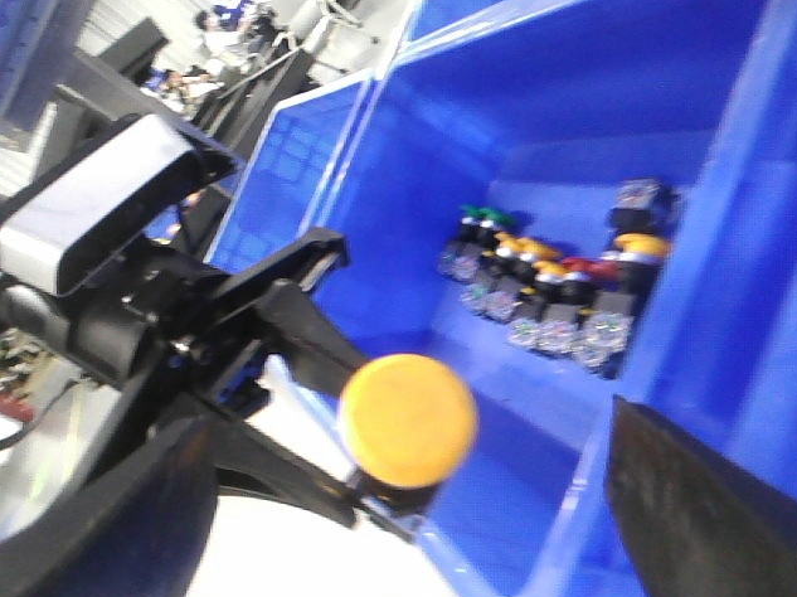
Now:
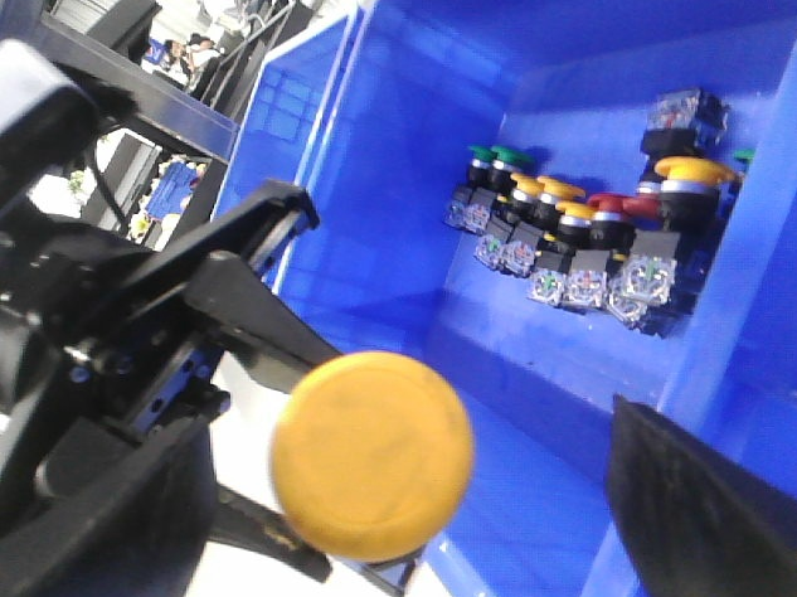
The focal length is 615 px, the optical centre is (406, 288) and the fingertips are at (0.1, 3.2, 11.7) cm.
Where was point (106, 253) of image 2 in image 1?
[197, 273]
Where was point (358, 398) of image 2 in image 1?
[401, 382]
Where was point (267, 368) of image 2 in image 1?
[308, 370]
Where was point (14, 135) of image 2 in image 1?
[151, 183]
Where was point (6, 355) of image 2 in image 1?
[122, 343]
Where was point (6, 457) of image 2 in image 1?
[121, 419]
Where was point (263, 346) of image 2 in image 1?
[313, 352]
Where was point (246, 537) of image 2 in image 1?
[301, 486]
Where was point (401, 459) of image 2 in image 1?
[429, 423]
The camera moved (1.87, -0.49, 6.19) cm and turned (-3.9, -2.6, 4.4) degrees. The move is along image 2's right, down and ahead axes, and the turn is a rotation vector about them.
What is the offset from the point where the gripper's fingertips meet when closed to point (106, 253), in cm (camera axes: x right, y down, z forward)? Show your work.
Same point in image 1: (197, 273)
Lens distortion: small
With the camera's turn undone = (197, 273) rotated by (3.9, 2.6, -4.4) degrees = (225, 246)
Parallax in x = 225 − 106 = 119 px
Pixels from centre = 225 − 406 = -181 px
Depth = (focal length × move right − pixels from centre × move ahead) ÷ parallax = (615 × 1.87 − (-181) × 6.19) ÷ 119 = (1150.05 − (-1120.39)) ÷ 119 = 2270.44 ÷ 119 = 19.1 cm
Right of the camera = (x − centre x) × depth ÷ focal length = (106 − 406) × 19.1 ÷ 615 = -9.3 cm
Down from the camera = (y − centre y) × depth ÷ focal length = (253 − 288) × 19.1 ÷ 615 = -1.1 cm
From the fingertips = (right, down, depth) − fingertips = (-9.3, -1.1, 19.1) − (0.1, 3.2, 11.7) = (-9.4, -4.3, 7.4) cm
Would the fingertips close on that exact spot? no
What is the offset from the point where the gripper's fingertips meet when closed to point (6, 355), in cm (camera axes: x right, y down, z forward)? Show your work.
Same point in image 1: (122, 343)
Lens distortion: small
With the camera's turn undone = (122, 343) rotated by (3.9, 2.6, -4.4) degrees = (160, 320)
Parallax in x = 160 − 6 = 154 px
Pixels from centre = 160 − 406 = -246 px
Depth = (focal length × move right − pixels from centre × move ahead) ÷ parallax = (615 × 1.87 − (-246) × 6.19) ÷ 154 = (1150.05 − (-1522.74)) ÷ 154 = 2672.79 ÷ 154 = 17.4 cm
Right of the camera ≈ -11.2 cm
Down from the camera ≈ 1.9 cm
From the fingertips = (right, down, depth) − fingertips = (-11.2, 1.9, 17.4) − (0.1, 3.2, 11.7) = (-11.3, -1.3, 5.7) cm
Would the fingertips close on that exact spot? no
